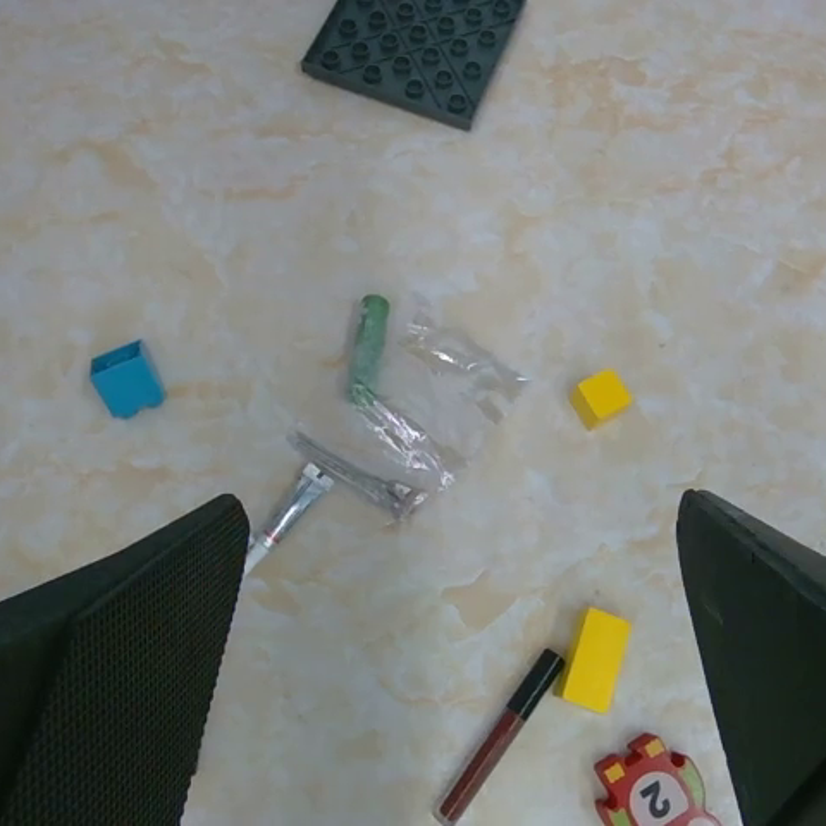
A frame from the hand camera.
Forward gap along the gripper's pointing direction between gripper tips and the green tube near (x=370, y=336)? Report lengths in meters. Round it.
0.25 m
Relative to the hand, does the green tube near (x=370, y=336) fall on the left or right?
left
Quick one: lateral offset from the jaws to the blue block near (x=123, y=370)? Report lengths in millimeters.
193 mm left
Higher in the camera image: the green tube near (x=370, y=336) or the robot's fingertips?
the green tube near (x=370, y=336)
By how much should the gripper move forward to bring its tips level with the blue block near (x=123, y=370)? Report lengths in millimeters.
208 mm
